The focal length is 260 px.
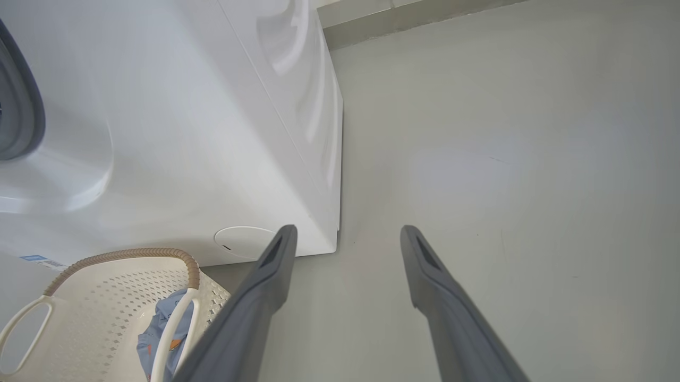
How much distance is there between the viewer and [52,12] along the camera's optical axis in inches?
5.40

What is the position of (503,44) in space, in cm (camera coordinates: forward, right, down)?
(60.0, 38.5, -34.0)

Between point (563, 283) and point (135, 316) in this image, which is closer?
point (563, 283)

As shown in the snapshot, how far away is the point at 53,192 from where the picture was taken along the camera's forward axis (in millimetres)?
290

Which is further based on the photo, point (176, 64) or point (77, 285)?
point (77, 285)

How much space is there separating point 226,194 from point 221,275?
0.764 ft

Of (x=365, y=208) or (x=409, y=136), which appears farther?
(x=409, y=136)

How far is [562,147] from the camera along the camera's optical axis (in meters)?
0.400

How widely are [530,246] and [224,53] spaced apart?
15.54 inches

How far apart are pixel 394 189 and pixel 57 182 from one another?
1.443 feet

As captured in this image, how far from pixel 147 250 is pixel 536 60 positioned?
0.775 metres

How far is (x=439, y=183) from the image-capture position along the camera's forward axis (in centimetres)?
42.7

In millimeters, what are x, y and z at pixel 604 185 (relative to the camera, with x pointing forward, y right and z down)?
(348, 365, -5)

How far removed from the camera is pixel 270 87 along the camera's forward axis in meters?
0.238

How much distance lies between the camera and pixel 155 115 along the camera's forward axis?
0.192 m

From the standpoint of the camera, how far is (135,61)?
0.522ft

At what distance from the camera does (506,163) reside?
0.413 metres

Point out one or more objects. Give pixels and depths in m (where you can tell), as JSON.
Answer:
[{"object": "big white front-loading washing machine", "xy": [160, 133], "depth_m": 0.206}, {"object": "small blue label", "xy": [33, 258]}]
